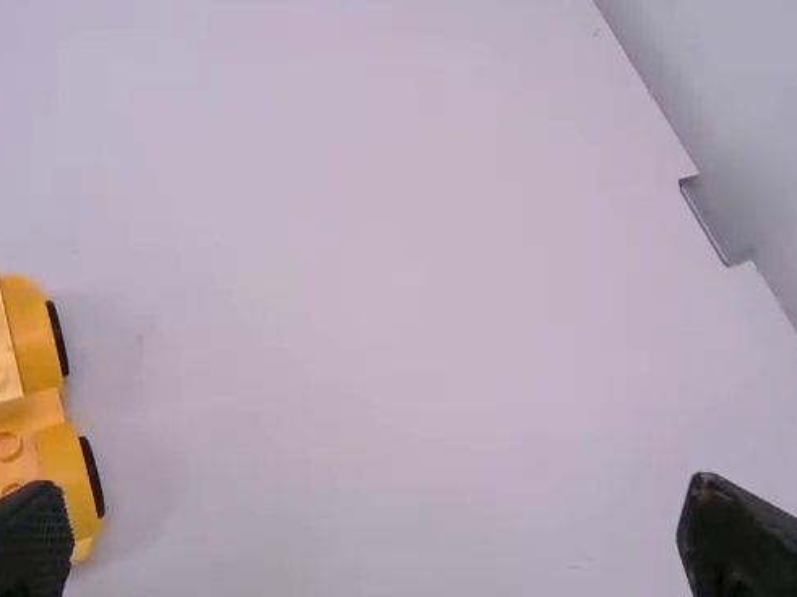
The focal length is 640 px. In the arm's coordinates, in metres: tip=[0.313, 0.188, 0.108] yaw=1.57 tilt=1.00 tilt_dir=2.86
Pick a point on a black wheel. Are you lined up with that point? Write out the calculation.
Black wheel: pixel (86, 450)
Where the gripper would land if lowered vertically: (203, 572)
Gap right in the image ≈ -0.044 m
Gap up in the image ≈ 0.033 m
Image right, in the arm's axes = (cos(yaw), sin(yaw)) = (cos(1.57), sin(1.57)) = (0.001, 1.000)
Image up, in the arm's axes = (-sin(yaw), cos(yaw)) = (-1.000, 0.001)
Move = gap right * image right + gap up * image up = -0.044 * (0.001, 1.000) + 0.033 * (-1.000, 0.001) = (-0.033, -0.044) m
Target = tip + move = (0.313, 0.188) + (-0.033, -0.044) = (0.280, 0.144) m
Length of the move = sqrt((-0.033)^2 + (-0.044)^2) = 0.055 m
Lined up (within 0.02 m)? 0.055 >= 0.02, so no
